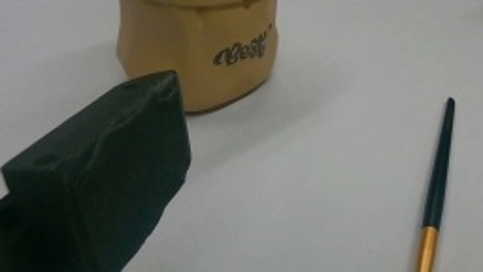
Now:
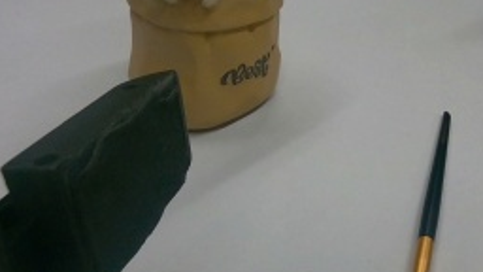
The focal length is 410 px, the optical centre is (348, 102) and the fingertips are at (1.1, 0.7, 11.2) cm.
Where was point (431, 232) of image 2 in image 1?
[436, 222]
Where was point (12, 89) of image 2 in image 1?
out of view
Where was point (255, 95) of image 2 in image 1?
[251, 76]
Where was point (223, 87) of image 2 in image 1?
[217, 67]
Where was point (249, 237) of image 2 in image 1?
[244, 225]
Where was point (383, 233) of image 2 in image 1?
[385, 223]
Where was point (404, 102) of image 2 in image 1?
[407, 88]
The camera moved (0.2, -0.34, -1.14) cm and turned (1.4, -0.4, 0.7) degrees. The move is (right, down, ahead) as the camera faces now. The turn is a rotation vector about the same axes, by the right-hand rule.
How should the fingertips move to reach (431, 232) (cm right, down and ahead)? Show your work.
Match in image 1: (436, 222)
Lens distortion: small
Without the rotation = (436, 222) rotated by (-1.4, 0.4, -0.7) degrees = (441, 232)
Parallax in x = 441 − 431 = 10 px
Pixels from centre = 441 − 348 = 93 px
Depth = (focal length × move right − pixels from centre × move ahead) / parallax = (410 × 0.2 − 93 × (-1.14)) / 10 = (82 − (-106.02)) / 10 = 188.02 / 10 = 18.8 cm
Right of the camera = (x − centre x) × depth / focal length = (431 − 348) × 18.8 / 410 = 3.8 cm
Down from the camera = (y − centre y) × depth / focal length = (232 − 102) × 18.8 / 410 = 6.0 cm
Offset = (right, down, depth) − fingertips = (3.8, 6.0, 18.8) − (1.1, 0.7, 11.2) = (2.7, 5.3, 7.6) cm
Is that point where the fingertips would close? no
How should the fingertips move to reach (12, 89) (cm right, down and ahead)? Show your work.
Match in image 1: out of view, so can't triangulate
Estimated depth ≈ 23.1 cm
Right of the camera ≈ -19.2 cm
Down from the camera ≈ -0.8 cm
Offset = (right, down, depth) − fingertips = (-19.2, -0.8, 23.1) − (1.1, 0.7, 11.2) = (-20.3, -1.5, 11.9) cm
Is that point where the fingertips would close? no
